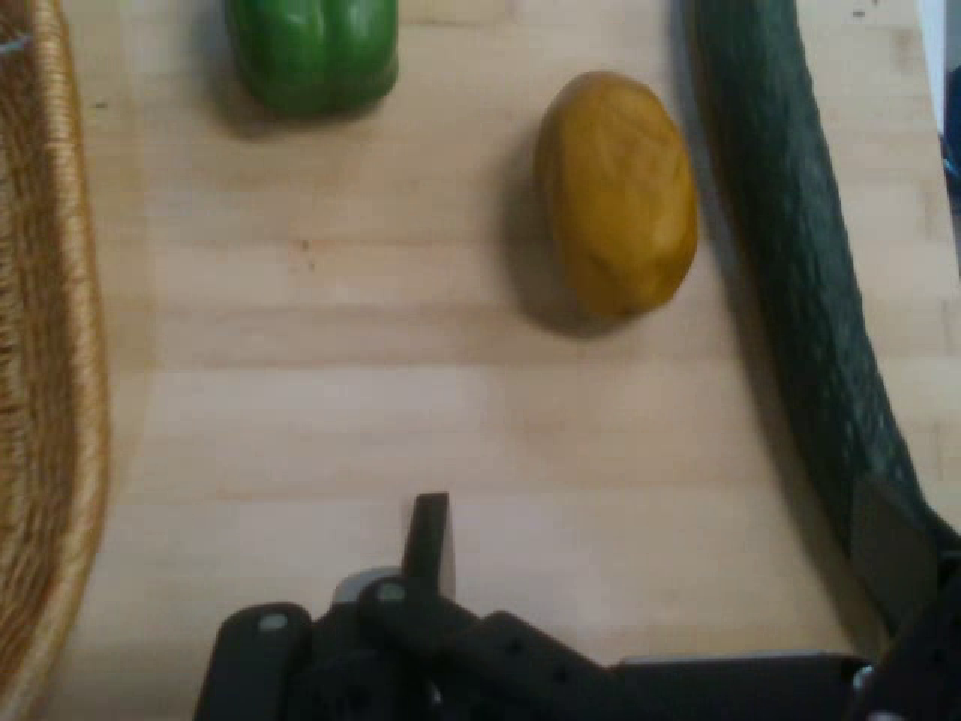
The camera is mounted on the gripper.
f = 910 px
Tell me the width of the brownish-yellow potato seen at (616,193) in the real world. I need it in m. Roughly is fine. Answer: Something like 0.05 metres.
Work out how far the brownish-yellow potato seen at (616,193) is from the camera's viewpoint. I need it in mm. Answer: Depth: 312 millimetres.
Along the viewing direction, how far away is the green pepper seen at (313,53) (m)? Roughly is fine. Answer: 0.32 metres, roughly.
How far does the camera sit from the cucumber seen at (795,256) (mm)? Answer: Roughly 337 millimetres from the viewpoint.
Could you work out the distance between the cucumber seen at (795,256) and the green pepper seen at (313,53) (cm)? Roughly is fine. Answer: Approximately 19 centimetres.
